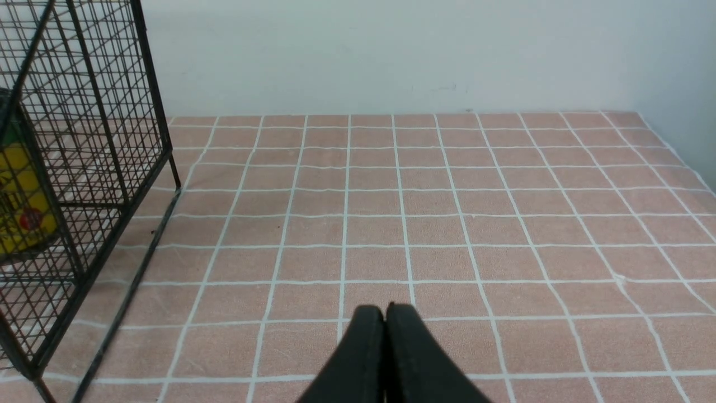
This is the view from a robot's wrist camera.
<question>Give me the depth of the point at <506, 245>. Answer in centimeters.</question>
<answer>39.8 cm.</answer>
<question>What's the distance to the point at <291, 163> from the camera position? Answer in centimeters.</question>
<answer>49.5 cm.</answer>
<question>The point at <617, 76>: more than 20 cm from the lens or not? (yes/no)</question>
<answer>Yes.</answer>
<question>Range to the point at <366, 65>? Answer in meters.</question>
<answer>0.558 m.</answer>
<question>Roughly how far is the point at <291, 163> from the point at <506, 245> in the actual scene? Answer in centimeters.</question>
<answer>22.0 cm.</answer>
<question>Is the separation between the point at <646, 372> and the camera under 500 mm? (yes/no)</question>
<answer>Yes.</answer>
